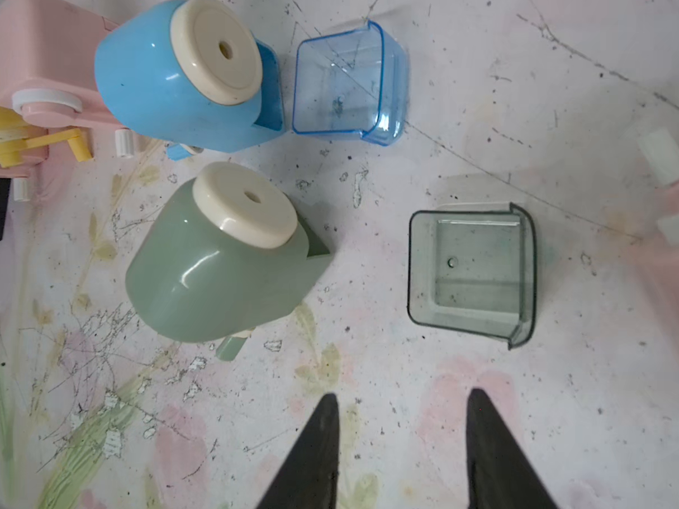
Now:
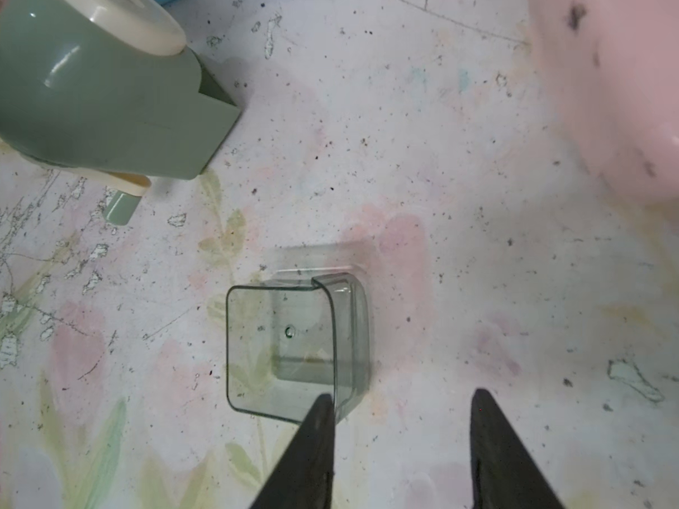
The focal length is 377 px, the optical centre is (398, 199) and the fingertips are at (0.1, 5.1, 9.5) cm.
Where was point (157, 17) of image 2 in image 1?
[274, 209]
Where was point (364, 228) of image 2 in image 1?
[456, 378]
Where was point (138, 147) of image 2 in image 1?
[252, 313]
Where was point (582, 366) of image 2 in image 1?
out of view
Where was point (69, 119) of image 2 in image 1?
[197, 307]
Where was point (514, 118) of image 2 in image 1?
[600, 296]
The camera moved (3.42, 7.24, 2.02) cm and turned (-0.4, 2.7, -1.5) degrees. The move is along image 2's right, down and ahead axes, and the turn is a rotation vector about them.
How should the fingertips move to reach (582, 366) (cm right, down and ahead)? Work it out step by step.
Match in image 1: out of view, so can't triangulate
Depth: about 13.9 cm
Right of the camera: about 6.8 cm
Down from the camera: about 5.7 cm
From the fingertips = (right, down, depth) - fingertips = (6.8, 5.7, 13.9) - (0.1, 5.1, 9.5) = (6.7, 0.6, 4.4) cm
Between the fingers? no
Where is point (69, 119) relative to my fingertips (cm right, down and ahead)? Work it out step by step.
Match in image 1: (197, 307)
Lens distortion: small
Without the rotation = (197, 307) rotated by (0.4, -2.7, 1.5) degrees = (171, 301)
Shift in y = 301 - 119 = 182 px
Pixels from centre = 301 - 199 = 102 px
Depth = (focal length * move down - pixels from centre * move ahead) / shift = (377 * 7.24 - 102 * 2.02) / 182 = (2729.48 - 206.04) / 182 = 2523.44 / 182 = 13.9 cm
Right of the camera: about -12.2 cm
Down from the camera: about -2.7 cm
From the fingertips = (right, down, depth) - fingertips = (-12.2, -2.7, 13.9) - (0.1, 5.1, 9.5) = (-12.3, -7.8, 4.4) cm
Between the fingers? no
